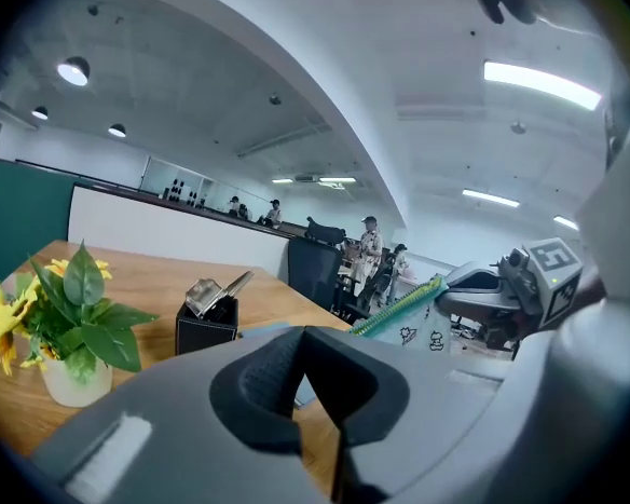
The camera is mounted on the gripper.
Depth-wise, point (x=338, y=203) exceeds point (x=260, y=249) by 4.26 m.
From the camera's viewpoint, the farther of point (x=199, y=336) and point (x=336, y=116) is point (x=336, y=116).
The estimated depth of the pouch at (x=406, y=312) from the camera is 0.17 m.
Of point (x=419, y=133) and point (x=264, y=138), the lower depth value goes to point (x=419, y=133).
The camera is separated from point (x=427, y=151) by 2.55 m.
